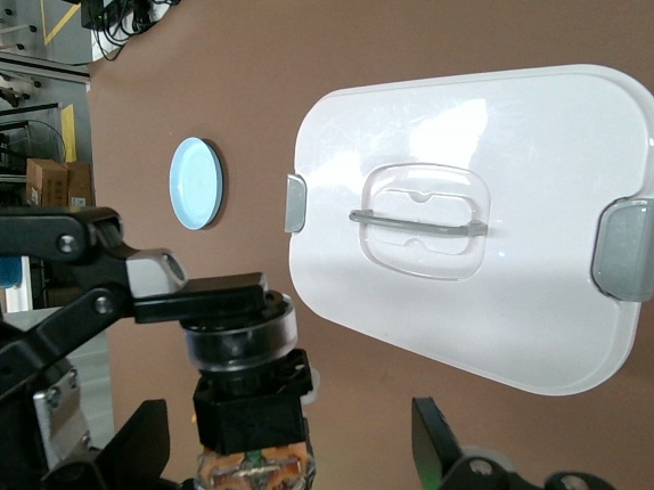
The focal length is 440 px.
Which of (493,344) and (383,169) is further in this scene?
(383,169)

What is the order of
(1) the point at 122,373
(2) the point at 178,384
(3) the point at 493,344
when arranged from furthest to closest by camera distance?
(1) the point at 122,373
(2) the point at 178,384
(3) the point at 493,344

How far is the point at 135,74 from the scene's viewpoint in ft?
3.516

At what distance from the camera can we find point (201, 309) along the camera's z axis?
10.7 cm

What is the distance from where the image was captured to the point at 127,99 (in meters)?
1.112

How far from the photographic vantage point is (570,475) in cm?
10.0

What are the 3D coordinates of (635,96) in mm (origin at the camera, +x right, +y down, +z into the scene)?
(192, -93, 276)

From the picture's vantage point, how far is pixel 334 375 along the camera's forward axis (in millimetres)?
675

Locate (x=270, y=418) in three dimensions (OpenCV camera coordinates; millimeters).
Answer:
(-14, 44, 110)

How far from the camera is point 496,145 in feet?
1.099

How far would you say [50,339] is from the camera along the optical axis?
103mm

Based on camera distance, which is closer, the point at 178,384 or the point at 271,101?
the point at 271,101

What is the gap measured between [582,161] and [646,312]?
7.88 inches

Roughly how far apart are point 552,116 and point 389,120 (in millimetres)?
136

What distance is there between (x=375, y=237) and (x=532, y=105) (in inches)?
6.68

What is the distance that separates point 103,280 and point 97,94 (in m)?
1.364

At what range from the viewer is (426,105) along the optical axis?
0.370 m

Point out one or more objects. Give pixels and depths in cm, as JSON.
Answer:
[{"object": "orange switch", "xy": [248, 398], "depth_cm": 10.9}]
